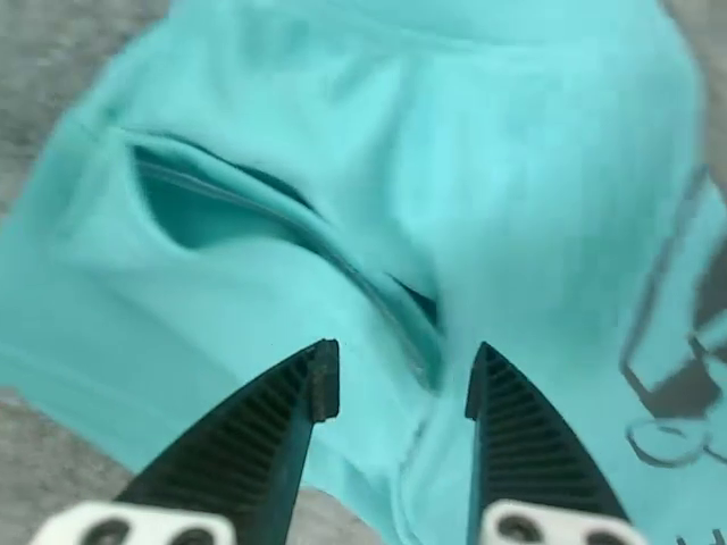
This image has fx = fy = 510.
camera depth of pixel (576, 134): 13 cm.
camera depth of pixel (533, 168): 14 cm.
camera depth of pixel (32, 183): 15 cm.
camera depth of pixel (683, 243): 14 cm.
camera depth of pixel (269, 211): 14 cm.
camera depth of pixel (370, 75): 13 cm.
